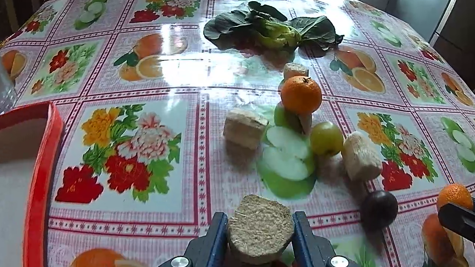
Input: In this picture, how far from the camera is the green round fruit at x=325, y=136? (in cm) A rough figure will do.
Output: Around 16 centimeters.
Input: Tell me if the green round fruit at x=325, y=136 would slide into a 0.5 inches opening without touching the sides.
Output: No
